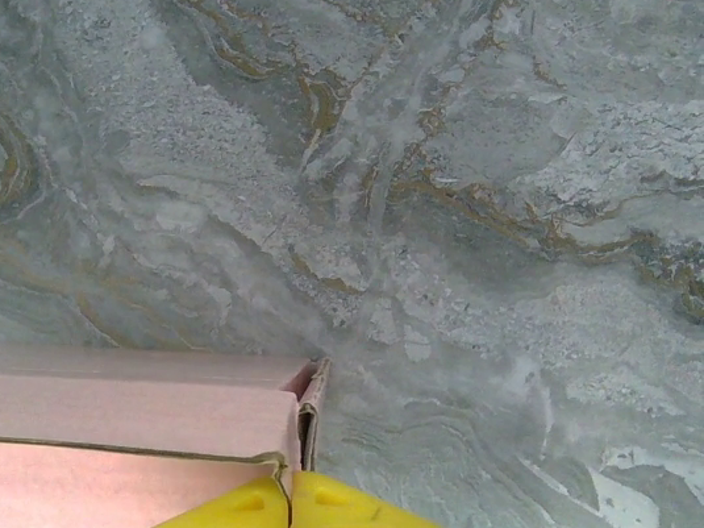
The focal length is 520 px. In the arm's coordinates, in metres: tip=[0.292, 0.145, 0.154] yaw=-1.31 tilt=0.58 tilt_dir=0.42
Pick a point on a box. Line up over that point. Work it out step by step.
Box: at (70, 448)
Going straight down, the gripper lands at: (321, 425)
Error right in the image ≈ -0.042 m
Error up in the image ≈ 0.010 m, after correcting for the viewing angle (in raw pixels, the point is below the landing spot)
Image right, in the arm's axes = (cos(yaw), sin(yaw)) = (cos(-1.31), sin(-1.31)) = (0.258, -0.966)
Image up, in the arm's axes = (-sin(yaw), cos(yaw)) = (0.966, 0.258)
Move = error right × image right + error up × image up = -0.042 × (0.258, -0.966) + 0.010 × (0.966, 0.258) = (-0.001, 0.043) m
Target = tip + move = (0.292, 0.145) + (-0.001, 0.043) = (0.291, 0.188) m
Length of the move = √((-0.001)² + 0.043²) = 0.043 m
Already lined up (within 0.02 m)? 0.043 ≥ 0.02, so no
